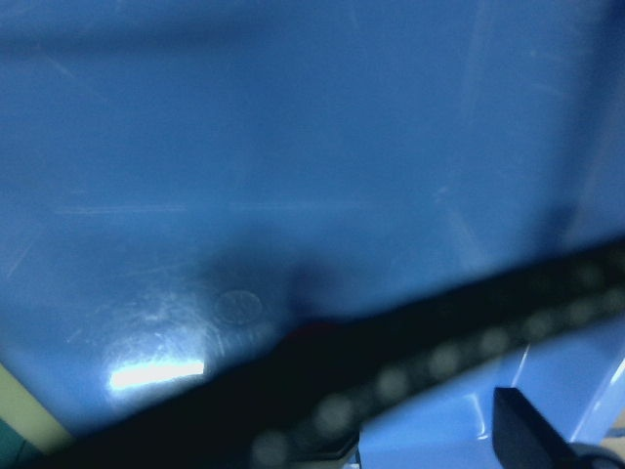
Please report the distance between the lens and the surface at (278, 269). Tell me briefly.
168 millimetres from the camera.
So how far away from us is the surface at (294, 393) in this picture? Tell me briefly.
That's 67 millimetres.
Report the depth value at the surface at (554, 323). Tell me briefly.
About 83 millimetres from the camera.
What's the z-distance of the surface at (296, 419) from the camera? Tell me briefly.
It's roughly 64 millimetres from the lens.
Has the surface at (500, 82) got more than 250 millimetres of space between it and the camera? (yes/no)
No
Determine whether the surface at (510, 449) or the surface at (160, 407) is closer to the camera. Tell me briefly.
The surface at (160, 407) is nearer the lens.
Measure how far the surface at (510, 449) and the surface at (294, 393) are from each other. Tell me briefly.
They're about 76 millimetres apart.
